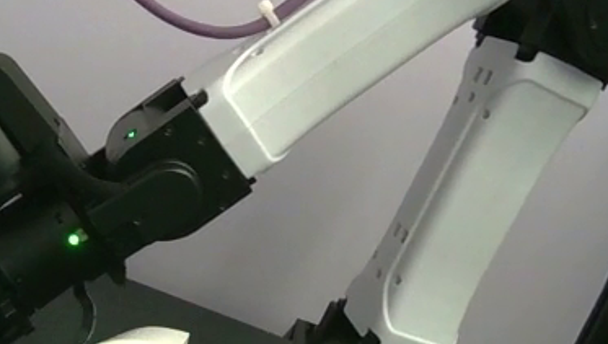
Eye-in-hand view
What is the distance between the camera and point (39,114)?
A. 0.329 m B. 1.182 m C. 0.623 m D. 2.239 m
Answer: A.
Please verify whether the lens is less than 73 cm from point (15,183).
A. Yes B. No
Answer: A.
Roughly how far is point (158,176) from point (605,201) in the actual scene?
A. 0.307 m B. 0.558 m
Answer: B.
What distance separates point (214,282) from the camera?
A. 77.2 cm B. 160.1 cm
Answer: A.
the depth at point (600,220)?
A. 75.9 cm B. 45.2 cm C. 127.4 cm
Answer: A.
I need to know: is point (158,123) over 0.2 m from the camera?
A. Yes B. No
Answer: A.
